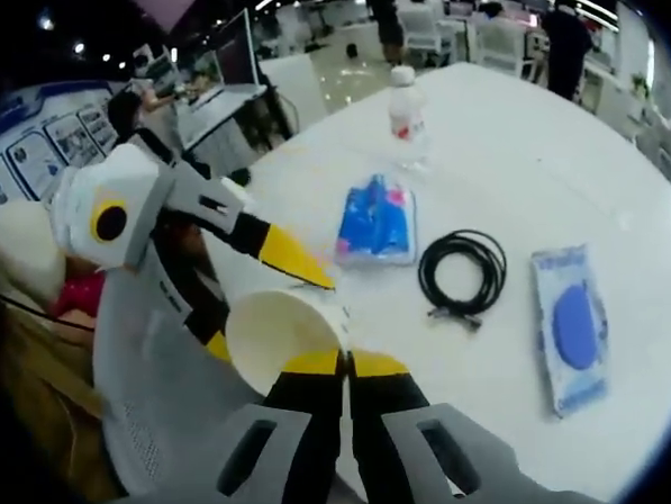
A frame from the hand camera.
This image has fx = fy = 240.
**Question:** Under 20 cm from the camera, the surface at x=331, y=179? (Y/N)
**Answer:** N

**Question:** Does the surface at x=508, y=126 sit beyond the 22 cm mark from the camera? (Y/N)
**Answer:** Y

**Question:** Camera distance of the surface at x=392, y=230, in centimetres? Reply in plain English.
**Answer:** It's roughly 30.5 cm from the lens.

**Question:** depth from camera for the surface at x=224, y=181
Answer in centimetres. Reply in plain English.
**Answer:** Roughly 13.3 cm from the viewpoint.

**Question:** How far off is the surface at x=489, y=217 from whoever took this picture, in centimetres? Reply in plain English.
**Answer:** 28.8 cm.

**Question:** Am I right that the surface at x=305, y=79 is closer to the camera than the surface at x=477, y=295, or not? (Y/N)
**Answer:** N

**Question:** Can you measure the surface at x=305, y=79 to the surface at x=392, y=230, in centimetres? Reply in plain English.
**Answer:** Roughly 193.9 cm in a straight line.

